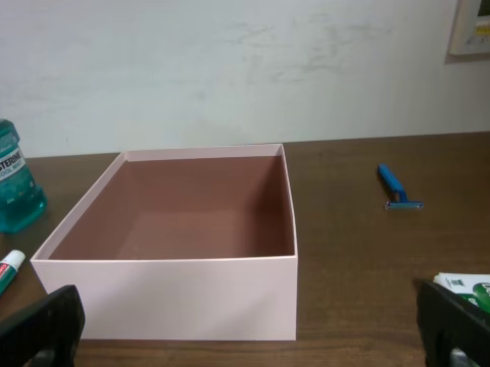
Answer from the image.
Operator: Looking at the image, how far left or right of the fingertips is the container @ (173, 248)?
Robot: 8.0 cm left
Operator: Looking at the image, how far left or right of the fingertips is the white label @ (4, 167)?
Robot: 29.1 cm left
Operator: How far forward of the tool tip is the white label @ (4, 167), along the tool axis?
Robot: approximately 29.9 cm
